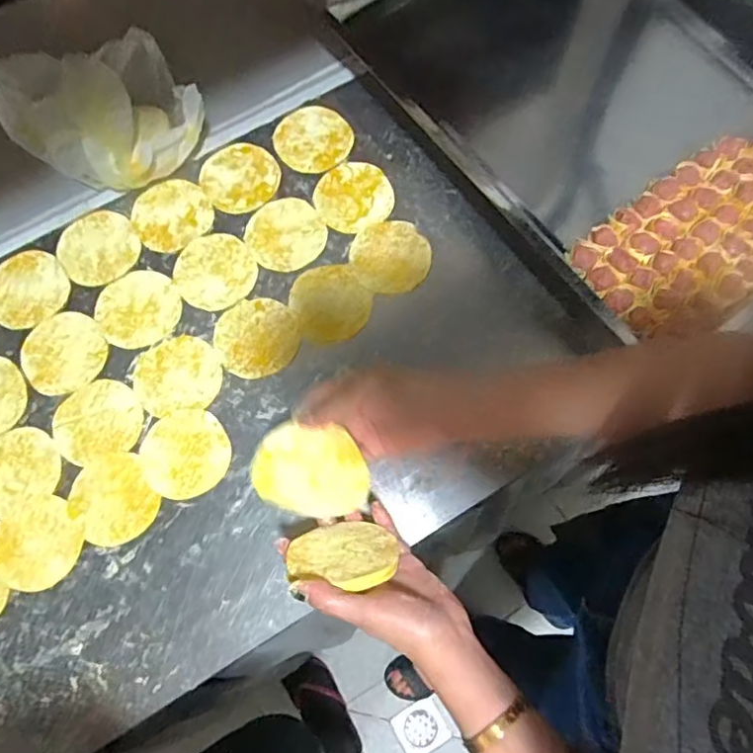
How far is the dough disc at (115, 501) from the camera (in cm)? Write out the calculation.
Opposite edges: (93, 461), (133, 540)
Real size ≈ 8.3 cm
Size in the image = √((133 − 93)² + (540 − 461)²) = 89 px
Focal length ≈ 570 px
Depth = focal length × real size / size in the image = 570 × 8.3 / 89 = 53.2 cm
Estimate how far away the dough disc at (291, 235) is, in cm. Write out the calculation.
Opposite edges: (253, 256), (319, 214)
Real size ≈ 8.2 cm
Size in the image = √((319 − 253)² + (256 − 214)²) = 78 px
Depth = focal length × real size / size in the image = 570 × 8.2 / 78 = 59.9 cm
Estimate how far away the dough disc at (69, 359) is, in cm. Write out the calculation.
Opposite edges: (25, 377), (101, 331)
Real size ≈ 8.9 cm
Size in the image = √((101 − 25)² + (377 − 331)²) = 89 px
Depth = focal length × real size / size in the image = 570 × 8.9 / 89 = 57.0 cm
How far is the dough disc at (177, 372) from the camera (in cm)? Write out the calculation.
Opposite edges: (131, 377), (224, 377)
Real size ≈ 9.1 cm
Size in the image = 224 − 131 = 93 px
Depth = focal length × real size / size in the image = 570 × 9.1 / 93 = 55.8 cm
